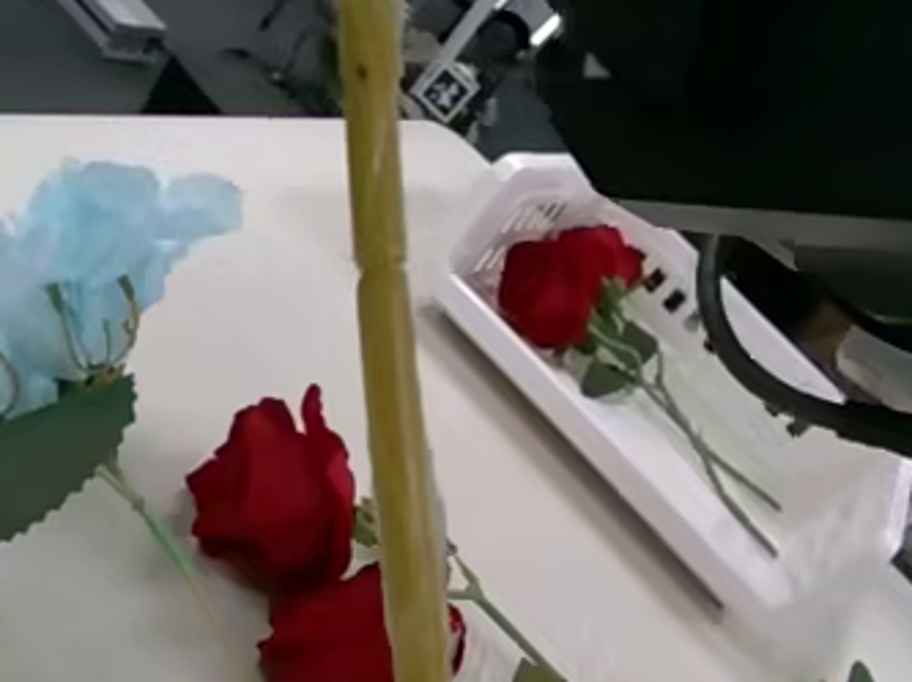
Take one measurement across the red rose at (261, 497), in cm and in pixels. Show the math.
Actual size ≈ 6.7 cm
Edge pixels: (198, 512), (350, 477)
Size in pixels = √((350 - 198)² + (512 - 477)²) = 156 px
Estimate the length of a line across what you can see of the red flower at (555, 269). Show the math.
Actual size ≈ 7.3 cm
Edge pixels: (527, 242), (592, 305)
Size in pixels = √((592 - 527)² + (305 - 242)²) = 91 px
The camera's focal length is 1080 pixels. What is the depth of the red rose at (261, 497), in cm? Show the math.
Depth = focal length · actual size / size in pixels = 1080 · 6.7 / 156 = 46.4 cm
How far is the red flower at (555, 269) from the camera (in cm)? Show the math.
Depth = focal length · actual size / size in pixels = 1080 · 7.3 / 91 = 86.6 cm
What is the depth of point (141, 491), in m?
0.468
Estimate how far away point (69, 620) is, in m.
0.397
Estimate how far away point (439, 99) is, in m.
2.058
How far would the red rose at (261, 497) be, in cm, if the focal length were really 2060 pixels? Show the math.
Depth = focal length · actual size / size in pixels = 2060 · 6.7 / 156 = 88.5 cm
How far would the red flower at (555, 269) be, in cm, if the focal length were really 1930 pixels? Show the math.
Depth = focal length · actual size / size in pixels = 1930 · 7.3 / 91 = 154.8 cm
